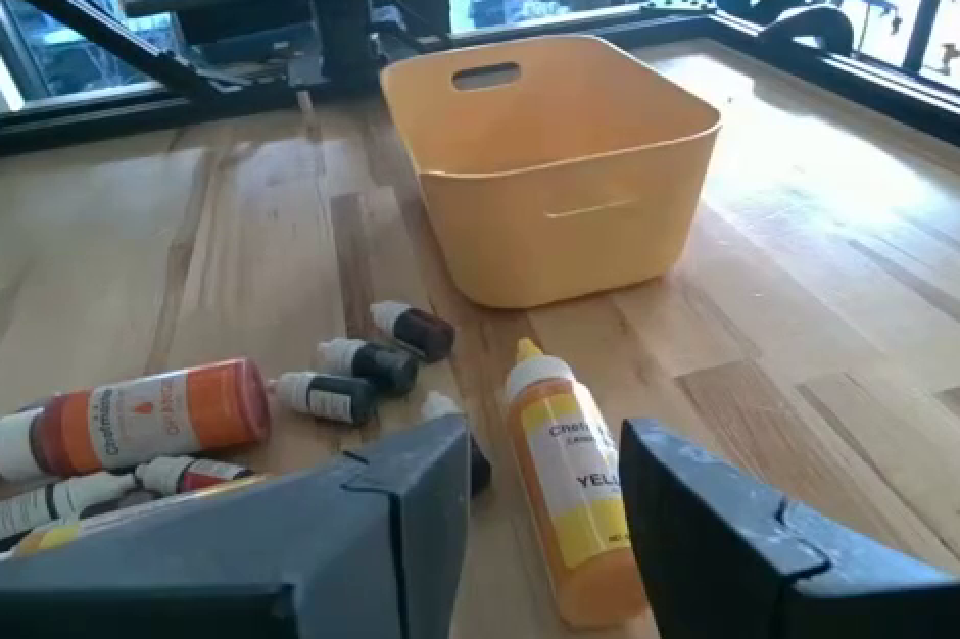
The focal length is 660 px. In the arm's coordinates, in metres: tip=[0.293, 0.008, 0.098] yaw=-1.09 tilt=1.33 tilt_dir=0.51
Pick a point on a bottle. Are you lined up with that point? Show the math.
Bottle: pixel (566, 452)
Where the gripper would land if lowered vertically: below the picture
Gap right in the picture ≈ 0.004 m
Gap up in the picture ≈ 0.070 m
Picture right, in the arm's axes = (cos(yaw), sin(yaw)) = (cos(-1.09), sin(-1.09)) = (0.462, -0.887)
Picture up, in the arm's axes = (-sin(yaw), cos(yaw)) = (0.887, 0.462)
Move = gap right × picture right + gap up × picture up = 0.004 × (0.462, -0.887) + 0.070 × (0.887, 0.462) = (0.064, 0.029) m
Target = tip + move = (0.293, 0.008) + (0.064, 0.029) = (0.357, 0.037) m
Distance to move = √(0.064² + 0.029²) = 0.070 m
Lined up (within 0.02 m)? 0.070 ≥ 0.02, so no
